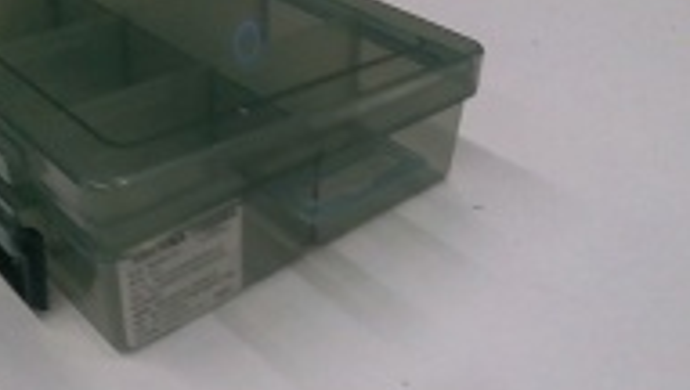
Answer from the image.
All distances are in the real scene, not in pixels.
The straight-line distance between point (254,95) and point (55,70) is 7.3 centimetres.
Point (74,153) is at a depth of 16.8 centimetres.
The 3D distance between point (489,229) and point (74,153) comes to 12.9 centimetres.
Relative to the camera, point (489,229) sits at a depth of 24.3 centimetres.
Point (366,294) lies at roughly 21.5 centimetres from the camera.
The actual distance between point (366,294) and point (666,189) is close to 11.7 centimetres.
Point (254,95) is at a depth of 21.8 centimetres.
Relative to point (363,84), point (55,70) is further back by 3.3 centimetres.
